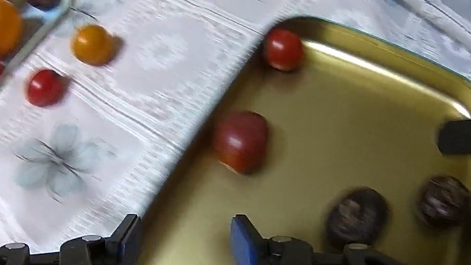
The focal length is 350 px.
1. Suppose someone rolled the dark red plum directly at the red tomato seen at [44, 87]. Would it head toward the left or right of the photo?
Left.
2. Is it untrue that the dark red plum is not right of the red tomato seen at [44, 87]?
Yes.
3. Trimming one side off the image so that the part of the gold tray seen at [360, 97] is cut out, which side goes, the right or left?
Right.
